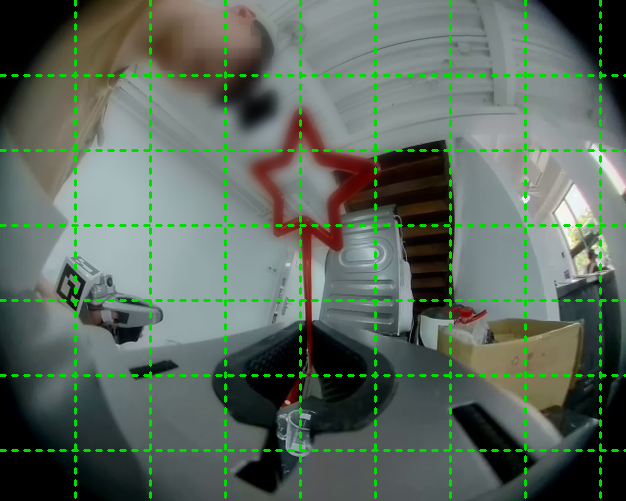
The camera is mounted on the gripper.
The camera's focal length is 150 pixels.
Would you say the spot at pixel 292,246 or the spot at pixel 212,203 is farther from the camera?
the spot at pixel 292,246
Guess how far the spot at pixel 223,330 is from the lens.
around 1.63m
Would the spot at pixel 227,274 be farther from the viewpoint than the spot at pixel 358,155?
yes
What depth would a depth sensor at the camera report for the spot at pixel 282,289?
around 2.45m
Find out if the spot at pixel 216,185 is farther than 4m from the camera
no
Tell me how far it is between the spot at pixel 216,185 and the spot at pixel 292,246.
around 1.66m
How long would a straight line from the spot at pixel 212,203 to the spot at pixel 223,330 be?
around 1.68m
